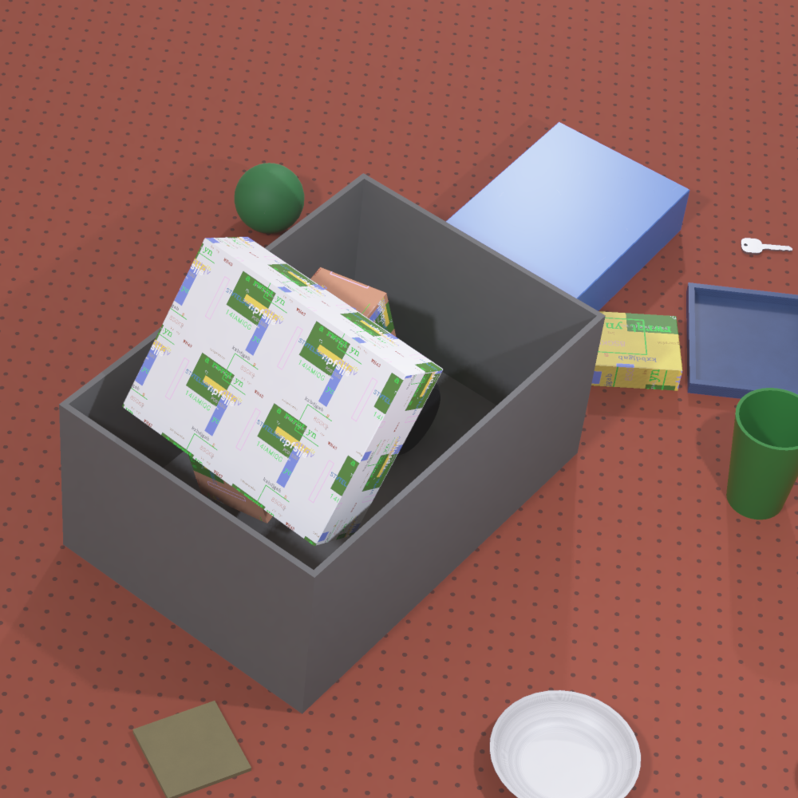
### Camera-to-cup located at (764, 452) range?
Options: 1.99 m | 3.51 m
1.99 m

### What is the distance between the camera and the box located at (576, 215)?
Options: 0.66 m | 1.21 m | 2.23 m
2.23 m

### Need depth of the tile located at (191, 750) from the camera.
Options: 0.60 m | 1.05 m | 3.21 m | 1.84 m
1.84 m

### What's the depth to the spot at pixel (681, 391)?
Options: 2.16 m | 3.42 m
2.16 m

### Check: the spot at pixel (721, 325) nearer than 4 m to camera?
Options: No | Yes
Yes

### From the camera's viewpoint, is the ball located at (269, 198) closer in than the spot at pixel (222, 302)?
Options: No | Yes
No

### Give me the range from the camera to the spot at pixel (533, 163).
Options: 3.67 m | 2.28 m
2.28 m

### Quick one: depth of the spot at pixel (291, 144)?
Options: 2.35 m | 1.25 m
2.35 m

